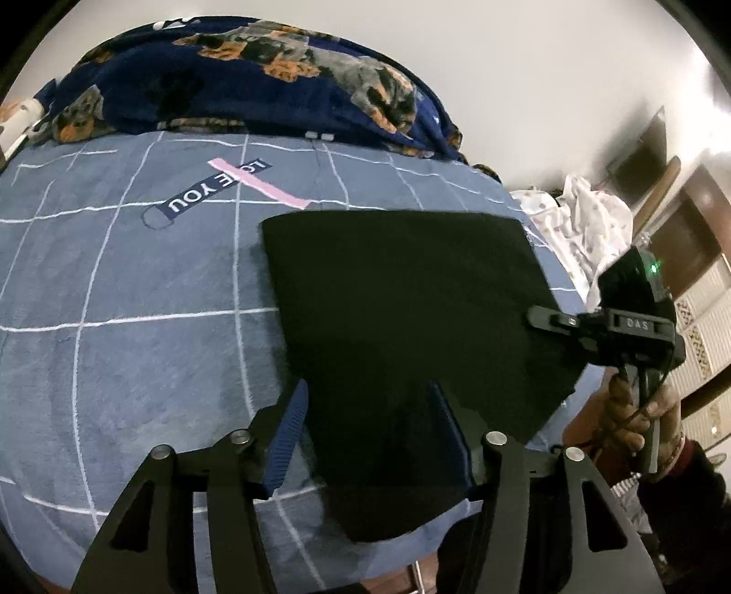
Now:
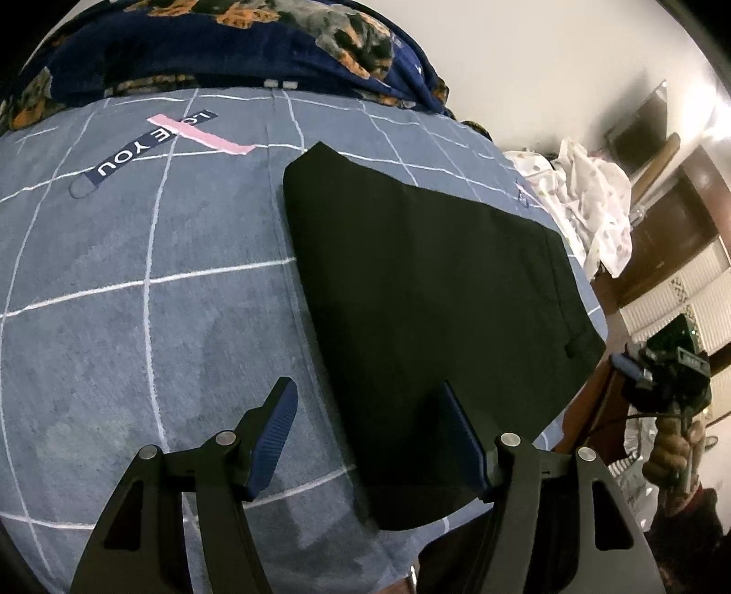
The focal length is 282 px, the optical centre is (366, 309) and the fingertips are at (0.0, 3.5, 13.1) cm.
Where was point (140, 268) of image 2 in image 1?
[228, 300]
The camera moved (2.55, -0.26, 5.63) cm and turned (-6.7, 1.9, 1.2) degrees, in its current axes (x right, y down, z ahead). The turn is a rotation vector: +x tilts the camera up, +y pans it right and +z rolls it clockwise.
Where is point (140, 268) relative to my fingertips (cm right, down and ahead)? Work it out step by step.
Match in image 1: (228, 300)
Lens distortion: too large to triangulate
Estimated depth ~ 12.0 cm
Right of the camera ~ -12.8 cm
Down from the camera ~ -2.3 cm
From the fingertips = (right, down, depth) - fingertips = (-12.8, -2.3, 12.0) - (0.0, 3.5, 13.1) = (-12.8, -5.8, -1.1) cm
Between the fingers? no
